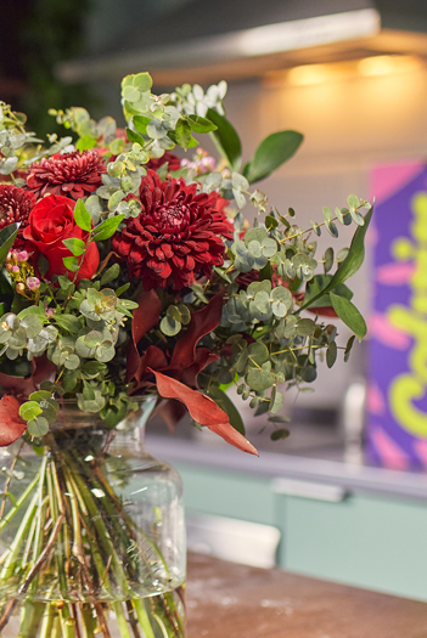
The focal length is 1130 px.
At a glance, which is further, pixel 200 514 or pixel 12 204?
pixel 200 514

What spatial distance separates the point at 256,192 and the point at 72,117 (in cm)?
25

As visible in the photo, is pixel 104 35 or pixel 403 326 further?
pixel 104 35

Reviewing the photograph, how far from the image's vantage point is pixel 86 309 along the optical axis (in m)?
0.90

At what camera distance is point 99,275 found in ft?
3.16

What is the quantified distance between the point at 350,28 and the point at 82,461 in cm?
171

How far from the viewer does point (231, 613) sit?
1.29m

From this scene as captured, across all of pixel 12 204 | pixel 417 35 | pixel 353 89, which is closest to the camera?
pixel 12 204

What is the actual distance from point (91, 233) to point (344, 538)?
171 centimetres

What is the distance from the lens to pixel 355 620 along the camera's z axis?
4.18 feet

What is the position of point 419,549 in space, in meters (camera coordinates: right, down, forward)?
(0.43, 0.48, 2.39)

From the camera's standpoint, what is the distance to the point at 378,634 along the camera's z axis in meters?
1.22

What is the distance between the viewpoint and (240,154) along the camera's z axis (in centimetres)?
121

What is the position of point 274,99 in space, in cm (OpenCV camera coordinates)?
(17, -63, 325)

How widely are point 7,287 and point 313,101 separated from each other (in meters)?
2.35

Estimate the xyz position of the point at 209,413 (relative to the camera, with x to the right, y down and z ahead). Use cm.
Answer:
(0, 8, 93)

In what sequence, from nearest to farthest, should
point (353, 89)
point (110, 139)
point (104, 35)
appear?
point (110, 139)
point (353, 89)
point (104, 35)

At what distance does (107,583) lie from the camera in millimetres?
999

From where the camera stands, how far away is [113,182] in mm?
956

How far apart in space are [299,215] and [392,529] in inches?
40.3

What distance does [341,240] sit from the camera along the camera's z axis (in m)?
3.08

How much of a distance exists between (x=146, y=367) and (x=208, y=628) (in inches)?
15.6

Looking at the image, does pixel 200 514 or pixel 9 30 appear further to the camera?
pixel 9 30
